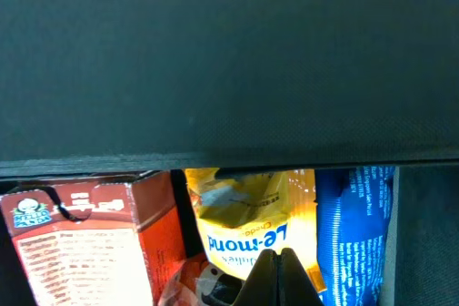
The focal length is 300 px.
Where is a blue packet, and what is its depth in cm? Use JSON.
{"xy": [354, 189], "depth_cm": 12.4}
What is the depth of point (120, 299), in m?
0.142
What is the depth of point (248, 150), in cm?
8.7
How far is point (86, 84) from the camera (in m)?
0.097
